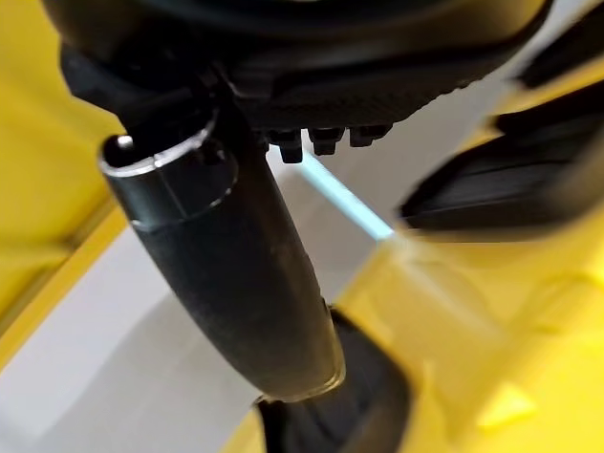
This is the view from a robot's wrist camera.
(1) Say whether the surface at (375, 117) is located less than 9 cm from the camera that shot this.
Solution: Yes
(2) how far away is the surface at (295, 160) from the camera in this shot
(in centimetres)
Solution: The depth is 13.0 cm.
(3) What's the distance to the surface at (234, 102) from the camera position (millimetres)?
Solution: Roughly 56 mm from the viewpoint.
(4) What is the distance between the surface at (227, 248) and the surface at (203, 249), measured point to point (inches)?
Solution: roughly 0.2 in
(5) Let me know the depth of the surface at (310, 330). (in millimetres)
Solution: Somewhere near 85 mm.
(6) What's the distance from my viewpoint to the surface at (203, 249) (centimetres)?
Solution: About 6.1 cm.
